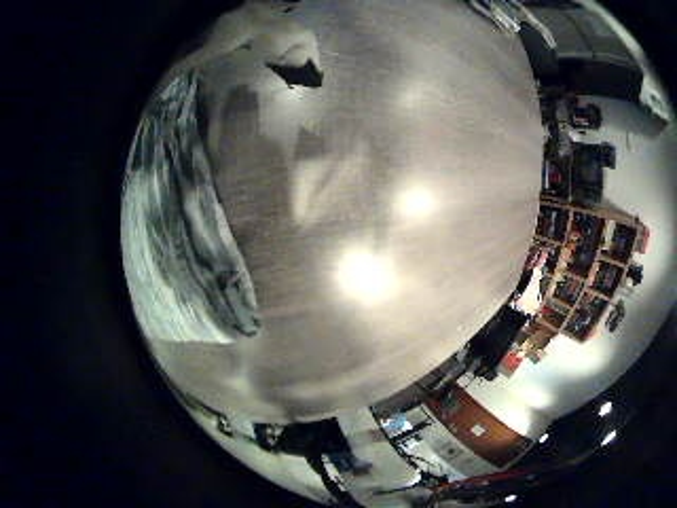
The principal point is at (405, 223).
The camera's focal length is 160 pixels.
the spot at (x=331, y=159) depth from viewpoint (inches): 3.8
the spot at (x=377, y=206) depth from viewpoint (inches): 4.8
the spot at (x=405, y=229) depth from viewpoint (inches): 5.5
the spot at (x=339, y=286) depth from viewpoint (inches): 4.7
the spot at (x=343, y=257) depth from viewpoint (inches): 4.6
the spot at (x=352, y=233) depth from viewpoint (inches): 4.5
